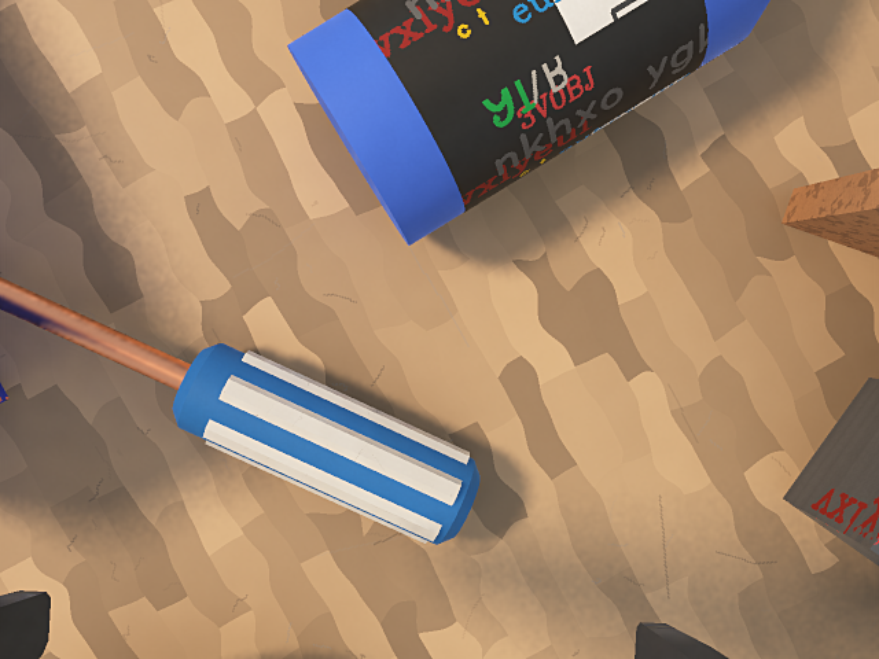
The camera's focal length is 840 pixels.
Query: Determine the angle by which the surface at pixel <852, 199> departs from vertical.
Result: 0°
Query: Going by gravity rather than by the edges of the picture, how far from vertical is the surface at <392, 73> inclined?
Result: 80°
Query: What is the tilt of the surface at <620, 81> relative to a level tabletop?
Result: 52°
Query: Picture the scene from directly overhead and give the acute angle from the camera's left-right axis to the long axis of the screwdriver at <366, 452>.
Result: 25°
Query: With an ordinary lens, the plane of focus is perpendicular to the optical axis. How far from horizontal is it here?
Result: 4°
